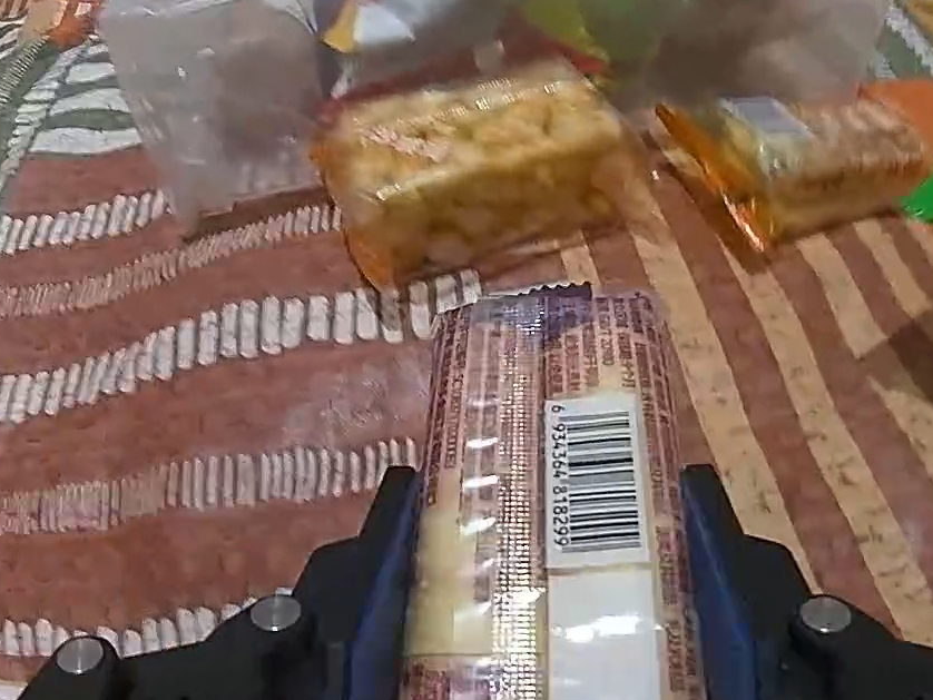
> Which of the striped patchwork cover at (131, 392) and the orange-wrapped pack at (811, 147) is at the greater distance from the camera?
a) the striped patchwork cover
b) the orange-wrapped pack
b)
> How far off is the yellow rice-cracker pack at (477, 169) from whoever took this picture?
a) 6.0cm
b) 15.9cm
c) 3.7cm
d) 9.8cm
b)
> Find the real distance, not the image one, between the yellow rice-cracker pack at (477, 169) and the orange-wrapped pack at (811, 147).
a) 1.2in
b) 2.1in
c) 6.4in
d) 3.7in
d)
